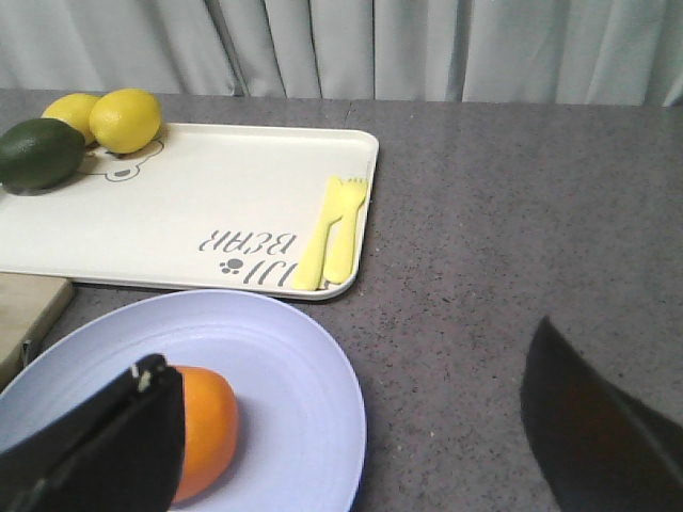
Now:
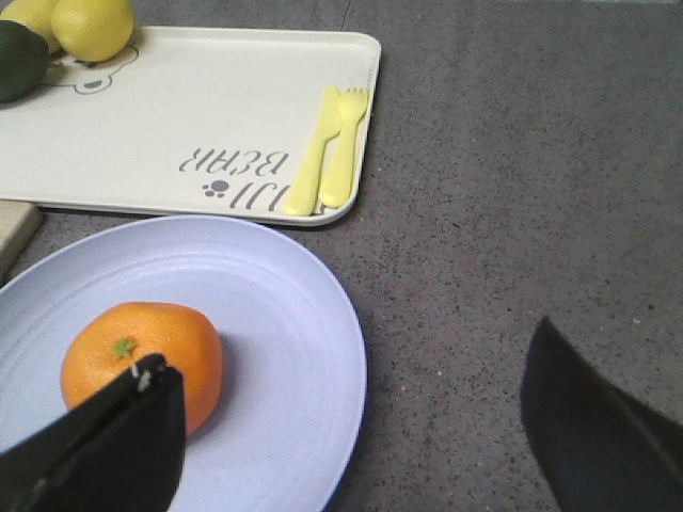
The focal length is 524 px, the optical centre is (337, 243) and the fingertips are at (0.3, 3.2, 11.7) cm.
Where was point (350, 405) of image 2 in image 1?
[351, 461]
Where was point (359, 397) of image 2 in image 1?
[359, 453]
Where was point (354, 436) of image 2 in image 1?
[355, 488]
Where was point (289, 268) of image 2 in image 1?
[297, 336]
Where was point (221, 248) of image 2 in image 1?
[235, 318]
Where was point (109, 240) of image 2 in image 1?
[135, 312]
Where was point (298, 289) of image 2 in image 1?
[304, 356]
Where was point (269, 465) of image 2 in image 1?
out of view
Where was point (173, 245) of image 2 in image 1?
[193, 317]
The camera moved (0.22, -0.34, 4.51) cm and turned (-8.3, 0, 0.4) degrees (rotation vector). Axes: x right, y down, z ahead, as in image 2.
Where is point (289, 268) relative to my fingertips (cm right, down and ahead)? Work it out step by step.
Same point in image 1: (297, 336)
Lens distortion: small
Without the rotation = (297, 336) rotated by (8.3, 0, -0.4) degrees = (298, 259)
Shift in x = 298 - 289 = 9 px, too small to triangulate
Depth ~ 31.8 cm
Right of the camera = (x - centre x) * depth / focal length = (289 - 337) * 31.8 / 524 = -2.9 cm
Down from the camera = (y - centre y) * depth / focal length = (268 - 243) * 31.8 / 524 = 1.5 cm
Offset = (right, down, depth) - fingertips = (-2.9, 1.5, 31.8) - (0.3, 3.2, 11.7) = (-3.2, -1.7, 20.1) cm
Between the fingers? no
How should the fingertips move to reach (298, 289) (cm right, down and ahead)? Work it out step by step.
Same point in image 1: (304, 356)
Lens distortion: small, but the point shifts too little to triangulate reliably
Depth ~ 31.4 cm
Right of the camera = (x - centre x) * depth / focal length = (298 - 337) * 31.4 / 524 = -2.3 cm
Down from the camera = (y - centre y) * depth / focal length = (289 - 243) * 31.4 / 524 = 2.8 cm
Offset = (right, down, depth) - fingertips = (-2.3, 2.8, 31.4) - (0.3, 3.2, 11.7) = (-2.6, -0.4, 19.7) cm
Between the fingers? no
